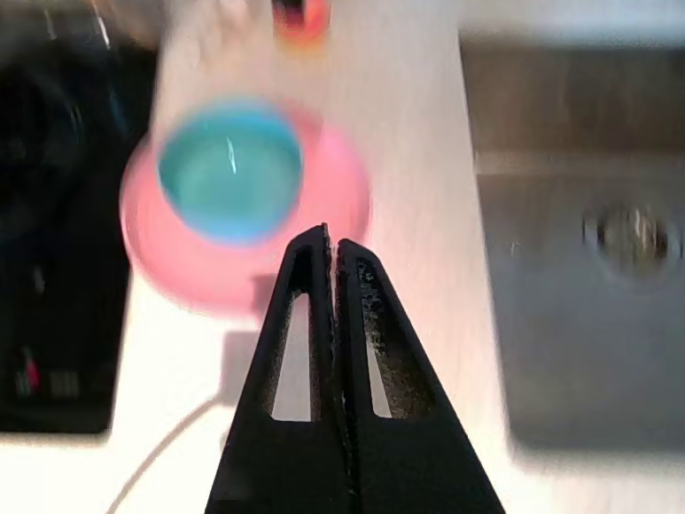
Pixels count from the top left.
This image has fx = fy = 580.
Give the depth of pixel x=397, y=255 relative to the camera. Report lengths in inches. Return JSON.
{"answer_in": 19.0}
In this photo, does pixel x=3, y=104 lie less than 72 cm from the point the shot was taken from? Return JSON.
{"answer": true}
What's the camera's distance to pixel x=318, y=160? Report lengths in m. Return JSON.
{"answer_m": 0.508}
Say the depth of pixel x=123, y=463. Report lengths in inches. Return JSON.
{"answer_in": 15.6}
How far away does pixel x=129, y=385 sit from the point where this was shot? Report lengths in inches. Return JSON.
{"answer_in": 16.6}
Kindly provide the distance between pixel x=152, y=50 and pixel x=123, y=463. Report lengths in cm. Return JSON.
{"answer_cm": 38.8}
